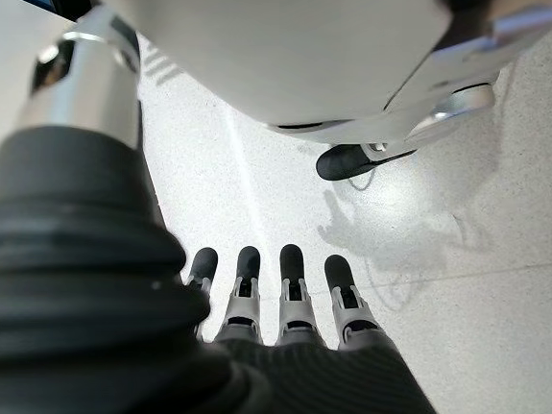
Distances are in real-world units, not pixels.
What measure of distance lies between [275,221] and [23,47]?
0.534 metres

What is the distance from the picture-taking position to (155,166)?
0.691 m

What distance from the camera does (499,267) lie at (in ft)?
1.801

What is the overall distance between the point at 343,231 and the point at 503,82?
0.346m

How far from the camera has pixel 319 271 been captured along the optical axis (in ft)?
2.070

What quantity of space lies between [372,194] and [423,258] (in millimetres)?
146

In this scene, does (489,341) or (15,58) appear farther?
(489,341)

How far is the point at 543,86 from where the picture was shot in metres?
0.489

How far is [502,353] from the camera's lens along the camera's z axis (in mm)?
572

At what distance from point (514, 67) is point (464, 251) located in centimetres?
30.1

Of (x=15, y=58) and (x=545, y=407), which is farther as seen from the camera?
(x=545, y=407)

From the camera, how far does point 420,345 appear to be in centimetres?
60.6

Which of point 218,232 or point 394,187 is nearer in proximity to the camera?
point 394,187

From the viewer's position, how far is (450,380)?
1.981ft

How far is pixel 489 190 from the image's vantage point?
53.1cm

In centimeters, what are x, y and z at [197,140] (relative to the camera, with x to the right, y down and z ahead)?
(-17.6, -14.7, 65.3)

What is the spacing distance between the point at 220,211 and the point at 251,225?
77 millimetres

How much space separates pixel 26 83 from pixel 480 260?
0.814 metres

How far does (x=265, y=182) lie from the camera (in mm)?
628

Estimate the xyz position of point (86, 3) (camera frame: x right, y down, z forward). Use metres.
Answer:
(-0.376, -0.404, 0.579)

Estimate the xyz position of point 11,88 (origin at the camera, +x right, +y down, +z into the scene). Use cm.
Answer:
(-41.2, -18.4, 45.0)
